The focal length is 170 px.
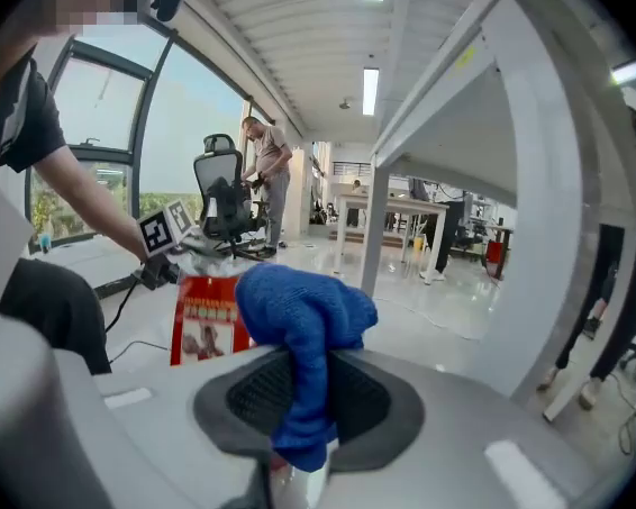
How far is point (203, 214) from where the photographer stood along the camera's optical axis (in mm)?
1387

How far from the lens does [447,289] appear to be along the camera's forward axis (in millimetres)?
1391

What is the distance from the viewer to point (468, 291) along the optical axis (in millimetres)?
1348

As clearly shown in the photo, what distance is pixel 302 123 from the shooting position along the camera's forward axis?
366.5cm

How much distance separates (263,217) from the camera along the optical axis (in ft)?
5.70

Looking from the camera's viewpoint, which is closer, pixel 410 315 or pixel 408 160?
pixel 408 160

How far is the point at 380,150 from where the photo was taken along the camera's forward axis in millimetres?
436

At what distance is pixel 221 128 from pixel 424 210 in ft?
9.71

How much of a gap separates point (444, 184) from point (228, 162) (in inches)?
59.35

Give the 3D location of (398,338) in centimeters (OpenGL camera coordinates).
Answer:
(39.5, -40.8, -73.1)

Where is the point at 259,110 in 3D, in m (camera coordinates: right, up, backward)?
(-1.166, 2.930, -2.746)

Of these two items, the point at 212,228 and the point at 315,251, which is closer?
the point at 212,228

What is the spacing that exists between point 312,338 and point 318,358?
0.01 meters

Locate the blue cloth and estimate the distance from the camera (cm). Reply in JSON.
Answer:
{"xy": [300, 334], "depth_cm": 8.7}

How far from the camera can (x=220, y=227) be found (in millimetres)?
1341

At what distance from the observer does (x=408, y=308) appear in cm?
103.0

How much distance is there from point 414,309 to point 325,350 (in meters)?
1.16

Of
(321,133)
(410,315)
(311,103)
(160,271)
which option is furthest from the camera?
(321,133)
